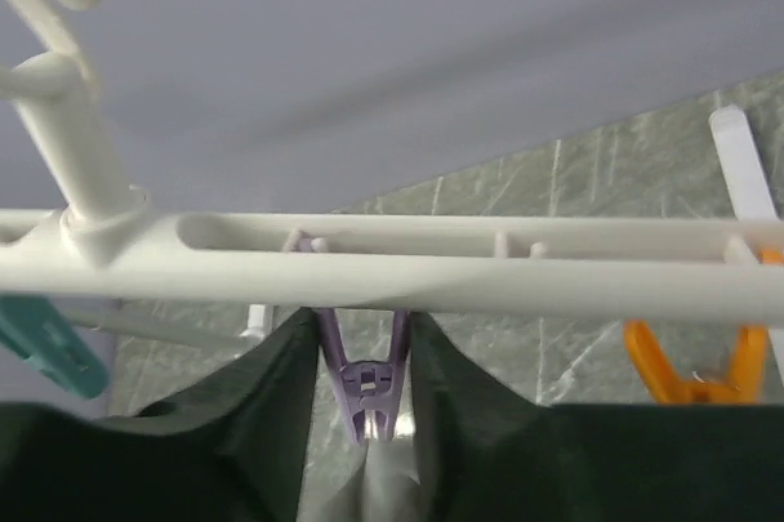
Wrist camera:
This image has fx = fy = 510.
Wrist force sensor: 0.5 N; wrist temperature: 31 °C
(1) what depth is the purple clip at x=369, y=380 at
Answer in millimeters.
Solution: About 138 millimeters
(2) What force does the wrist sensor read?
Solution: The wrist force sensor reads 0.5 N.
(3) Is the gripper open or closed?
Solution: The gripper looks nearly closed, with its fingers on either side of a clip.
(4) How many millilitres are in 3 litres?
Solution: 3000 millilitres
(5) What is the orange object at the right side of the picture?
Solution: It looks like an orange clothespin hanging from the white bar.
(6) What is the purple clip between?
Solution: The two dark gripper fingers
